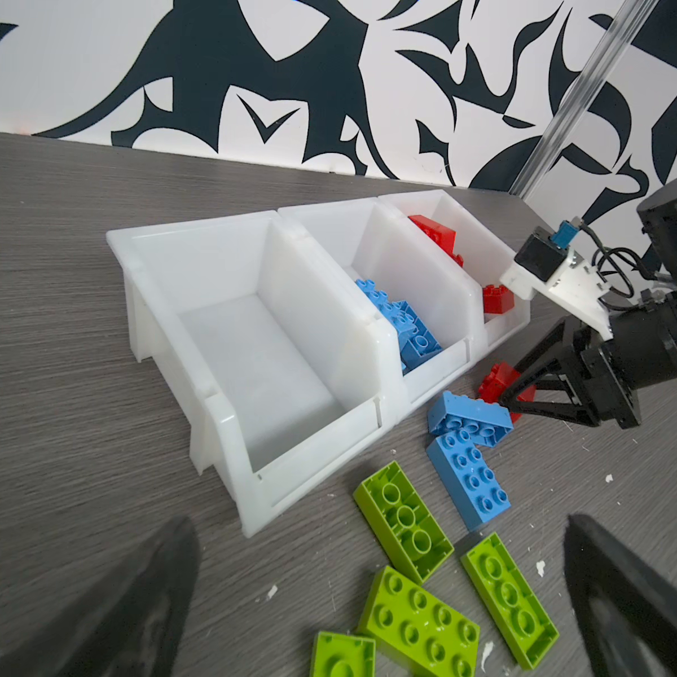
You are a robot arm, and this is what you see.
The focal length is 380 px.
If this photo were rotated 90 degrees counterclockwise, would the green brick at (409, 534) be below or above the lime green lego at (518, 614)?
below

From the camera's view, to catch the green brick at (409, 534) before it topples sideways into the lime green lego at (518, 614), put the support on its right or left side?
right

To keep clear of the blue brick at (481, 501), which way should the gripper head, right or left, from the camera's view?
left

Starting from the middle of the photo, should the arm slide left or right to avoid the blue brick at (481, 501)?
left

